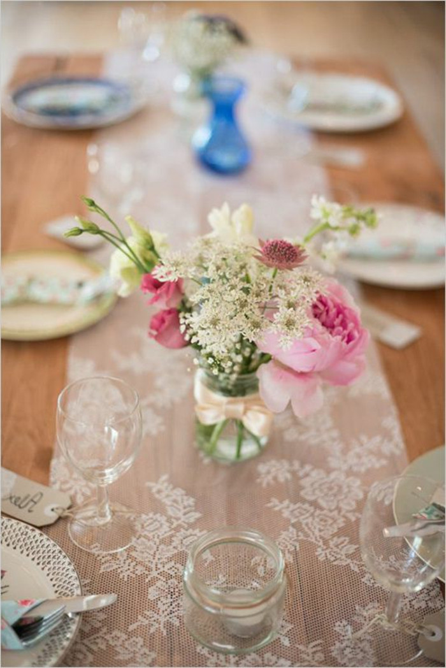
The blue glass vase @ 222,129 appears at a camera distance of 1.83 m.
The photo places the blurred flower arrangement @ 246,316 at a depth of 1.15 m.
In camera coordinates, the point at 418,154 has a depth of 1.93 m.
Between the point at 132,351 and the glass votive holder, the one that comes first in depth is the glass votive holder.
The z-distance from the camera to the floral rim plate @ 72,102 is 1.98 m.
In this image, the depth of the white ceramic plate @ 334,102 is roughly 2.05 m.
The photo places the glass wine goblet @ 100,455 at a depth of 1.19 m.
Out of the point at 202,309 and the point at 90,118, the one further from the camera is the point at 90,118.
